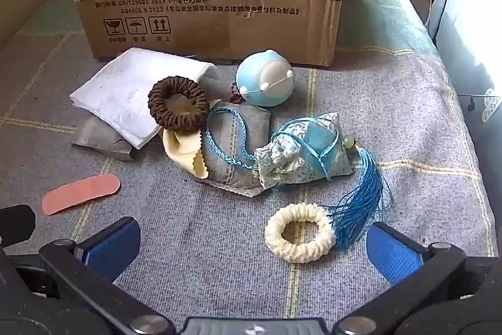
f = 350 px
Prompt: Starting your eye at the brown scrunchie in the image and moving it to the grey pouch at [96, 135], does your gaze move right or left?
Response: left

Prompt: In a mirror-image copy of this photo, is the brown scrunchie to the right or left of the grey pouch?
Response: left

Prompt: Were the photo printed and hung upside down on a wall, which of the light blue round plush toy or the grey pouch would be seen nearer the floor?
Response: the light blue round plush toy

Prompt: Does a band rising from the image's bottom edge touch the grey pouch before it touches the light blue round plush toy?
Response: yes

